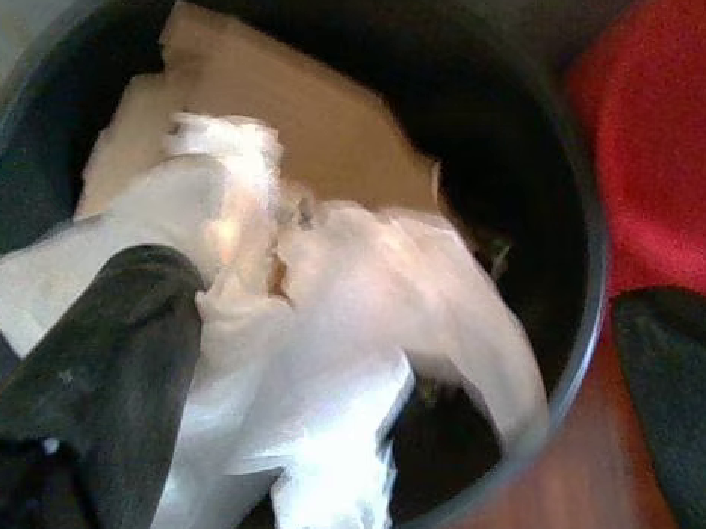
Which has more distance from the camera: pixel (266, 219) or pixel (661, 348)? Tell me briefly.
=> Between pixel (266, 219) and pixel (661, 348), the one that lies farther from the camera is pixel (266, 219).
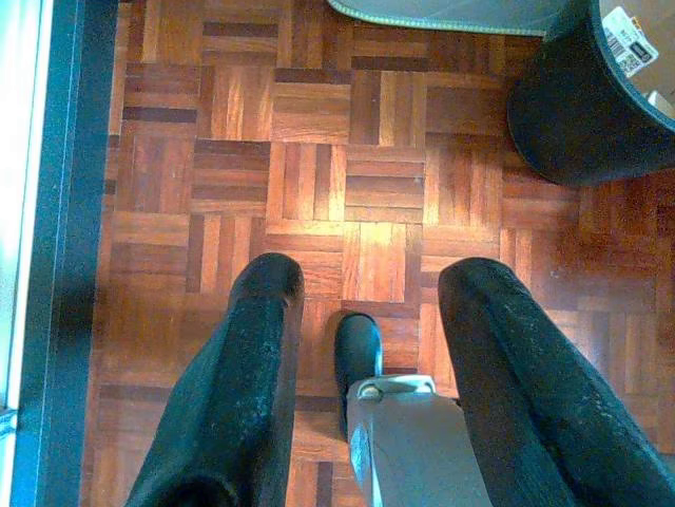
Which has more distance from the camera: pixel (42, 396) or pixel (121, 274)? Tell me briefly.
=> Between pixel (42, 396) and pixel (121, 274), the one that lies farther from the camera is pixel (121, 274).
